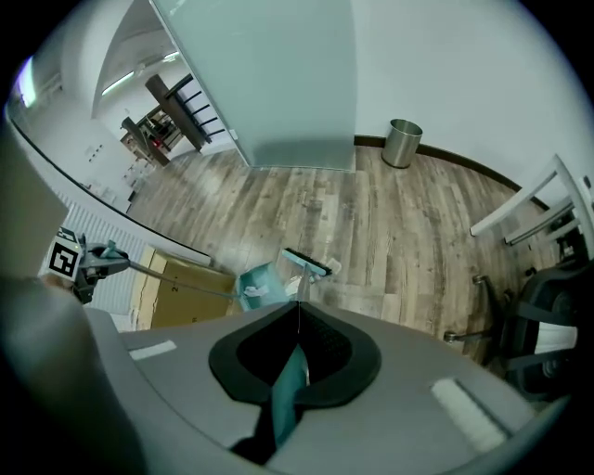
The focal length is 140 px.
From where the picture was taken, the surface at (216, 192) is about 116cm away.
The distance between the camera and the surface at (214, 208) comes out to 108cm.
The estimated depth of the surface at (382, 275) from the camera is 64cm.
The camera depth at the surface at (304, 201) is 91cm.
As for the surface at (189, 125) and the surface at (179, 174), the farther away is the surface at (179, 174).
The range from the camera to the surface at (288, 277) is 73cm.
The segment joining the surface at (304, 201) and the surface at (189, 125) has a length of 187cm.
